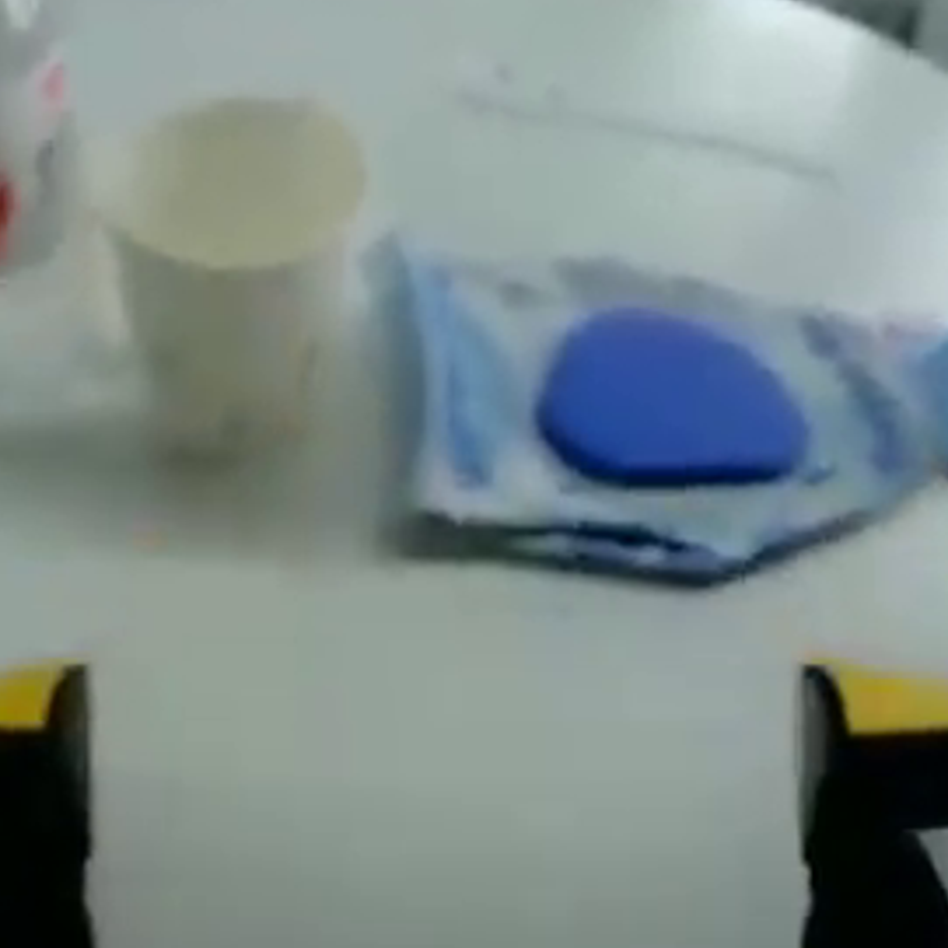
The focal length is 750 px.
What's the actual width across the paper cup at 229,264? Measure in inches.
2.2 inches
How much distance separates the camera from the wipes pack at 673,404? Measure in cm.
25.0 centimetres
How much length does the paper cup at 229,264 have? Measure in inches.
3.7 inches
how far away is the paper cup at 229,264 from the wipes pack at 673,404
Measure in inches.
6.3 inches
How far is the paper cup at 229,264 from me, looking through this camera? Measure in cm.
16.2 centimetres
